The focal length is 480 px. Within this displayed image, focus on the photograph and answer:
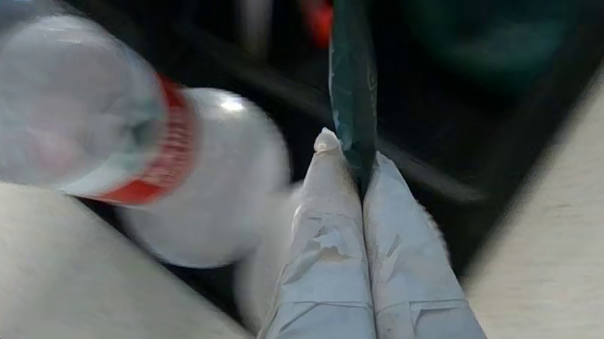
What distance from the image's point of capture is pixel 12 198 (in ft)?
1.090

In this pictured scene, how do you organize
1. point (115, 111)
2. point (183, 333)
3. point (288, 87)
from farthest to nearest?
point (183, 333)
point (288, 87)
point (115, 111)

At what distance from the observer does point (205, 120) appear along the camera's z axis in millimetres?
261

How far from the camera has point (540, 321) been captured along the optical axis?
9.57 inches

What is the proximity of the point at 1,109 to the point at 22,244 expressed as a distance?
219mm

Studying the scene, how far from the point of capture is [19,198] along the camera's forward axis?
0.331 metres

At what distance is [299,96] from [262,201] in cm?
7.4

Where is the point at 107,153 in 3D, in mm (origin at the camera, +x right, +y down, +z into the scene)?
(-70, -6, 176)

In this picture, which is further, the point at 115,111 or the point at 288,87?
the point at 288,87

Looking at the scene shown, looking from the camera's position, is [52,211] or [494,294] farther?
[52,211]

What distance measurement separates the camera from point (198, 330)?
279 mm

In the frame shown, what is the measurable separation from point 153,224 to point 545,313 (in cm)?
21.7

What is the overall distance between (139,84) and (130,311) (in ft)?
0.543

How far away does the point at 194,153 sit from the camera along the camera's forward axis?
22.9 cm

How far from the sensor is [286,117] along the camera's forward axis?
0.277 meters

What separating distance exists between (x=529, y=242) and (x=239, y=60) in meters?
0.176

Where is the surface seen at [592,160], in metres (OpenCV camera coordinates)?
(0.152, -0.005, 0.248)

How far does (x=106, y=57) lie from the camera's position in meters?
0.173

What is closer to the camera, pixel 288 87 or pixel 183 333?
pixel 288 87

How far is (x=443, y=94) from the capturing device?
26.4 cm

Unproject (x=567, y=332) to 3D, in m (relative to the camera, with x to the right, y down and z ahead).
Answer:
(0.137, 0.084, 0.238)

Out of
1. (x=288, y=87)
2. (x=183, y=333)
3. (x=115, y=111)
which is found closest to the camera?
(x=115, y=111)

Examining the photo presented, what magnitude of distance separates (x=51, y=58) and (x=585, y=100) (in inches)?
9.83
